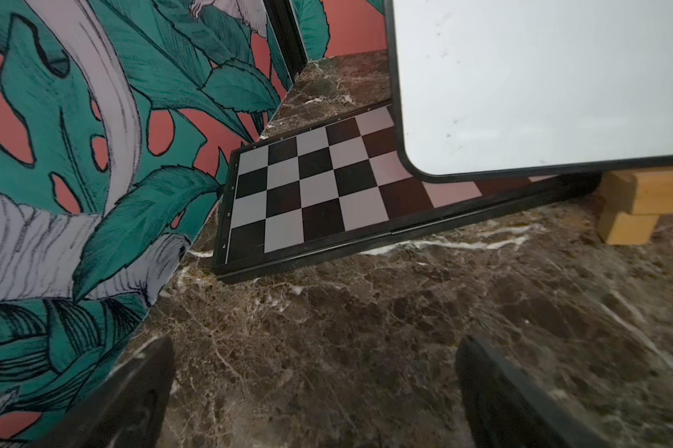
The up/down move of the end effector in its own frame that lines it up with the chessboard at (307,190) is 0.027 metres down.
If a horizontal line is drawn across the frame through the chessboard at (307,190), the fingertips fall below it.
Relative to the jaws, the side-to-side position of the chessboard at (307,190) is 0.003 metres left.
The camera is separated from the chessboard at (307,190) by 0.246 metres.
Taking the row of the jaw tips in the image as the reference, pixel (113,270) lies above it.
